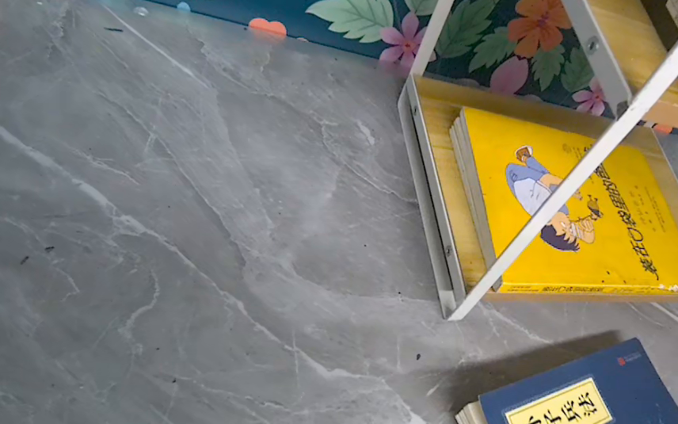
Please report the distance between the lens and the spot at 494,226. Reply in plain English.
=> The range from the camera to the spot at 494,226 is 0.365 meters.
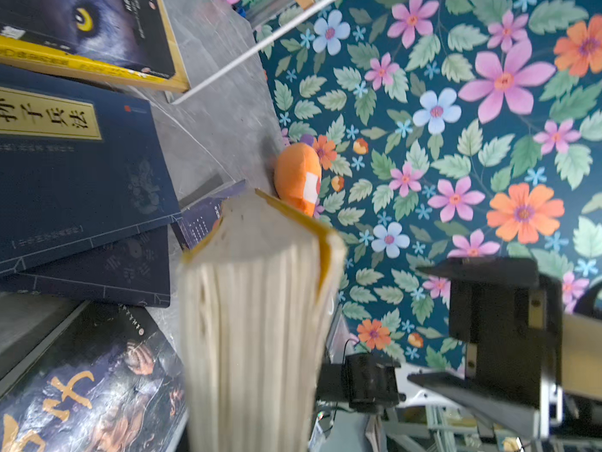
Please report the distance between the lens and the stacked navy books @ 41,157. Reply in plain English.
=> The range from the camera to the stacked navy books @ 41,157 is 0.174 meters.
